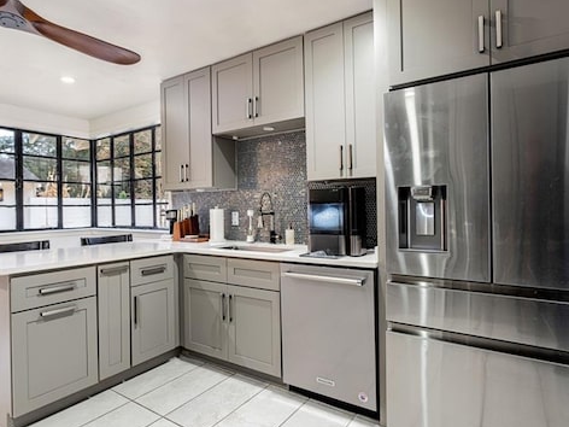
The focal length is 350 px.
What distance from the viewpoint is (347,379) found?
212 cm

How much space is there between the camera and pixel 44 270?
6.72ft

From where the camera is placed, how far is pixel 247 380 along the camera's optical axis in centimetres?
259

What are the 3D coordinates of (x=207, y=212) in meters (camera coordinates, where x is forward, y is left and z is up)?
(3.70, 0.83, 0.01)

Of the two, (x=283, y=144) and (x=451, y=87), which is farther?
(x=283, y=144)

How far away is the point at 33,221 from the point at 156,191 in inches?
75.1

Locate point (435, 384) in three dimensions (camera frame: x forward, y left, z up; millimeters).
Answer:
(1741, -748, -844)

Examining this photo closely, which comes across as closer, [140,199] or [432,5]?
[432,5]

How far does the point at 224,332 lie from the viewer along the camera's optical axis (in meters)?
2.67

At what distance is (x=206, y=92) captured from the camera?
315 centimetres

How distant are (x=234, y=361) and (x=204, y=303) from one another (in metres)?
0.50

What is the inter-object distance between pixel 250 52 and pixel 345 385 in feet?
8.45

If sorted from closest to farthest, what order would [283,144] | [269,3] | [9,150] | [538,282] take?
[538,282] < [269,3] < [283,144] < [9,150]

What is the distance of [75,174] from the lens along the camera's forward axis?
524 cm

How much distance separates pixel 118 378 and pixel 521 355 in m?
2.52

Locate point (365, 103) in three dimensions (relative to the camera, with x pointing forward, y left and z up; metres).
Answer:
(2.26, -0.53, 0.72)

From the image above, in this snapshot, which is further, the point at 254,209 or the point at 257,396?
the point at 254,209

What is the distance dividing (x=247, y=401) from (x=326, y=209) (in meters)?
1.37

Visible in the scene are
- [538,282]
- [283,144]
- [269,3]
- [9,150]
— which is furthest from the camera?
[9,150]

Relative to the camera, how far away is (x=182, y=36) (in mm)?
2613

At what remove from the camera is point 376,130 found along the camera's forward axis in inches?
77.9

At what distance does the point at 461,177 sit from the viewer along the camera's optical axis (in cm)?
167

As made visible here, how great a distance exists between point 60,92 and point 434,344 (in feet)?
14.5
